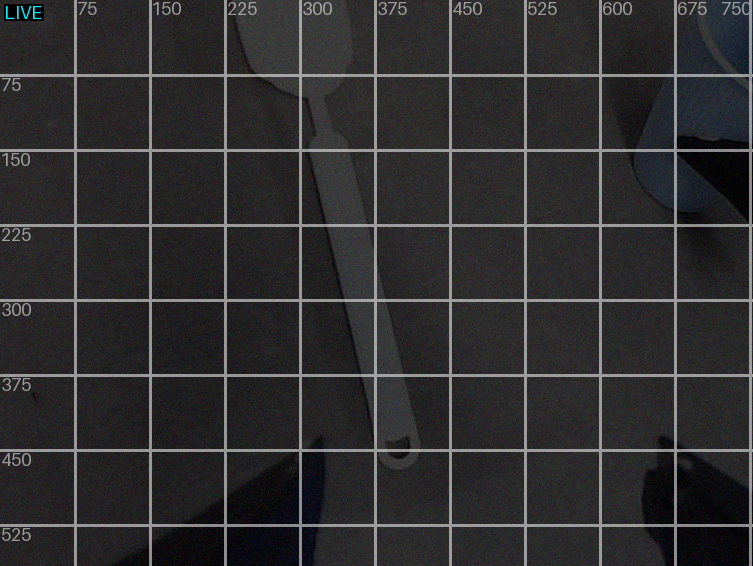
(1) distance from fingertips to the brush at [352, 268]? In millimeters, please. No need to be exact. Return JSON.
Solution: {"answer_mm": 257}
